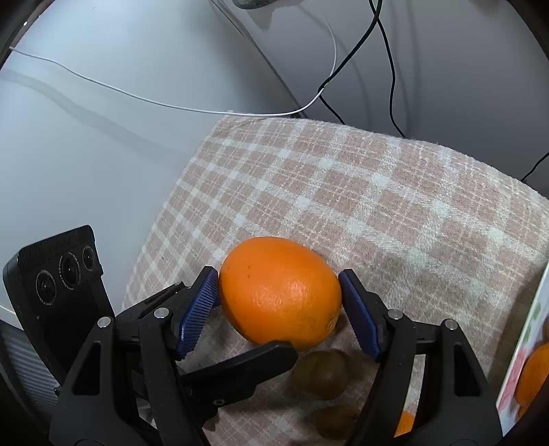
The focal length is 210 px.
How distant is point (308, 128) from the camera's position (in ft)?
0.625

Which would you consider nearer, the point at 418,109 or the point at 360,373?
the point at 360,373

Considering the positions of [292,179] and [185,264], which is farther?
[185,264]

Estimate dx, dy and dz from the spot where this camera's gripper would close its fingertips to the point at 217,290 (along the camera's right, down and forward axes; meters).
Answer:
(-0.034, 0.005, -0.019)

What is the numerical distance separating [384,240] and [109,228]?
0.332 m

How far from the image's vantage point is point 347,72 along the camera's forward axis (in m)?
0.252

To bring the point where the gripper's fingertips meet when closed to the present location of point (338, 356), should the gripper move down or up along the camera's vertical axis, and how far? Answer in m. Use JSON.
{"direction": "down", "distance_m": 0.042}

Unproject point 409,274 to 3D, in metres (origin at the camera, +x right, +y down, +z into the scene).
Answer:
(0.080, 0.035, 0.104)

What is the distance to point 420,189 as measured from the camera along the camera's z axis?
0.118 meters

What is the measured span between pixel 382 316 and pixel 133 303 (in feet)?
1.048

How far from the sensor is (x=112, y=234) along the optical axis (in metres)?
0.244

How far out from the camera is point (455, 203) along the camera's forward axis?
0.101 metres

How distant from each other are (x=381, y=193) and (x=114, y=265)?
36.3cm

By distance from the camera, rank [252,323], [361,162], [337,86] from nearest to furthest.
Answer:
[252,323]
[361,162]
[337,86]

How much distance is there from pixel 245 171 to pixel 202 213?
2.65 inches

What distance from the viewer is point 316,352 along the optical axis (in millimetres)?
105

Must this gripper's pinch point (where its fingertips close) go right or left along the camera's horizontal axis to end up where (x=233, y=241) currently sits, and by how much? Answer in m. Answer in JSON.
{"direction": "left", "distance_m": 0.039}

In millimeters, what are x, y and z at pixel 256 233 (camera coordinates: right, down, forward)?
(-16, 14, 176)

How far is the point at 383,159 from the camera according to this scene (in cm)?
13.9

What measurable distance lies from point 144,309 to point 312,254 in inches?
5.74

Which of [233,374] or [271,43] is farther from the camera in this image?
[271,43]

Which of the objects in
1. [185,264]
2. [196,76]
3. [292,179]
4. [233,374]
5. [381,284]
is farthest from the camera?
[196,76]

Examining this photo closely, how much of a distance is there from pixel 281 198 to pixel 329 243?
0.059 metres

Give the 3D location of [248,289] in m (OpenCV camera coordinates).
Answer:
(-0.012, 0.033, 0.093)

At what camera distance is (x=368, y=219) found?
131mm

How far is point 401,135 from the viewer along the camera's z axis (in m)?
0.304

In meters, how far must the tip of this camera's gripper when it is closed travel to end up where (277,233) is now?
0.043
